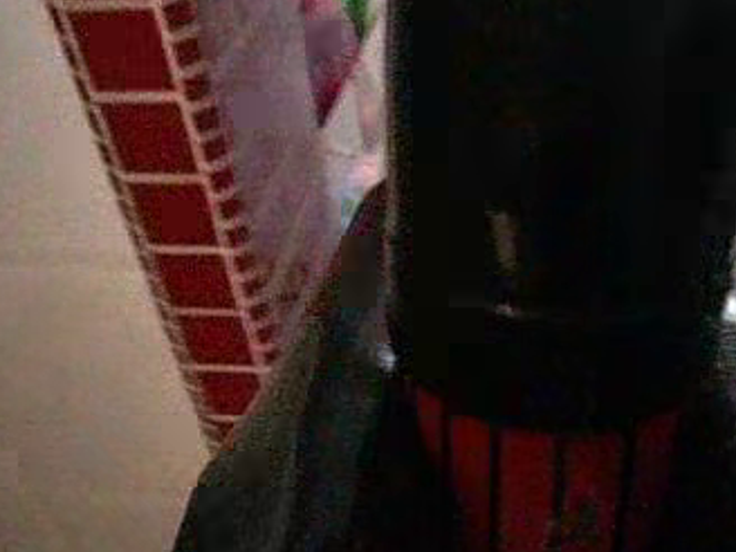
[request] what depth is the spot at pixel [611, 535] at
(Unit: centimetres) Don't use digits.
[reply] Seven centimetres.
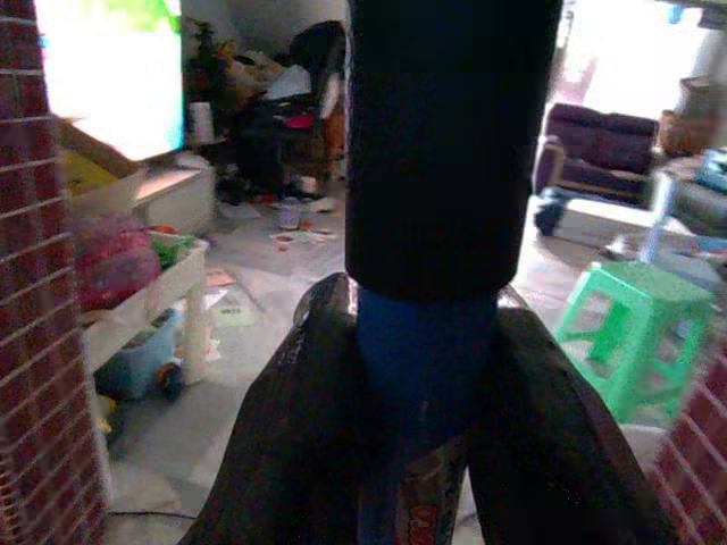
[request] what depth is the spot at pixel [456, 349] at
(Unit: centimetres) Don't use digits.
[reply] Six centimetres.
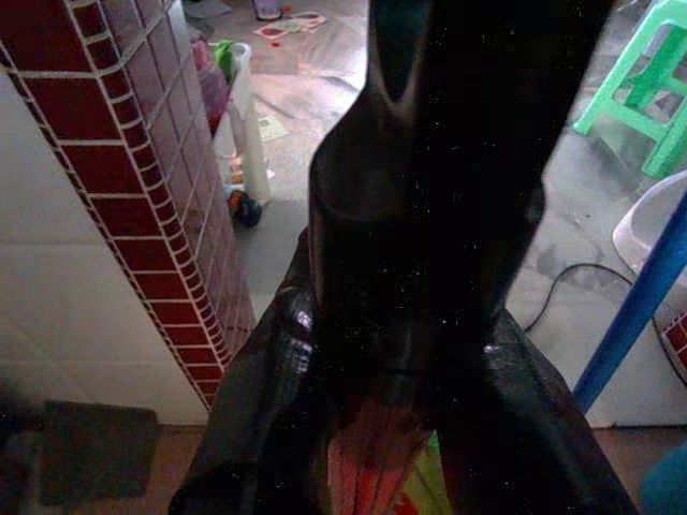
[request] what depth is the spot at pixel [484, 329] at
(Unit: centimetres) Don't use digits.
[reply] Six centimetres.
